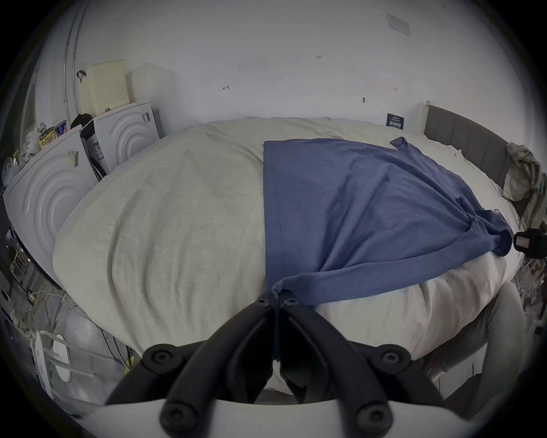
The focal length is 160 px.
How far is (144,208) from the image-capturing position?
9.79 inches

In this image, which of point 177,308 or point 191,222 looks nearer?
point 177,308

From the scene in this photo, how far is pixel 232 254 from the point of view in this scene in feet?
0.58

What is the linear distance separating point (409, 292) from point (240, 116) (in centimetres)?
126.7

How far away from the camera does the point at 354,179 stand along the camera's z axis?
0.879 feet

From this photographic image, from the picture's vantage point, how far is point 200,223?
0.21m

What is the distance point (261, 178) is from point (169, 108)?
1322 millimetres

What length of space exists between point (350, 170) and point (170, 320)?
14.41 inches

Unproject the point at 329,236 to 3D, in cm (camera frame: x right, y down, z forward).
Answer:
(6.6, 2.1, 18.6)

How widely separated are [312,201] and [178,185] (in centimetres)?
26.6

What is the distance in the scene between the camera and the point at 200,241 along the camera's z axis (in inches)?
7.50

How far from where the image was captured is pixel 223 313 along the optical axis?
0.13m

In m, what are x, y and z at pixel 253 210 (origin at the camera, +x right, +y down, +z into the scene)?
(-0.029, -0.012, 0.227)

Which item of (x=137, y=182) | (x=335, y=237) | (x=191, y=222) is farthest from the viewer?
(x=137, y=182)

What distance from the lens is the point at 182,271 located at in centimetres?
16.1

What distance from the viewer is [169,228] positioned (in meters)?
0.21

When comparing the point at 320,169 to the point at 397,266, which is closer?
the point at 397,266

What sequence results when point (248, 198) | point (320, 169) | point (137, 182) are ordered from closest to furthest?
1. point (248, 198)
2. point (320, 169)
3. point (137, 182)

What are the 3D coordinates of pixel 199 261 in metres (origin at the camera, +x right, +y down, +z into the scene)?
(-0.085, 0.049, 0.170)

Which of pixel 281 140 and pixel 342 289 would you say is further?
pixel 281 140

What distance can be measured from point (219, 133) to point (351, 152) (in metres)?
0.52

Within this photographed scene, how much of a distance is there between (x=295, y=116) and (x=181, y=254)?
115.0 centimetres

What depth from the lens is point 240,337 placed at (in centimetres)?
5.9
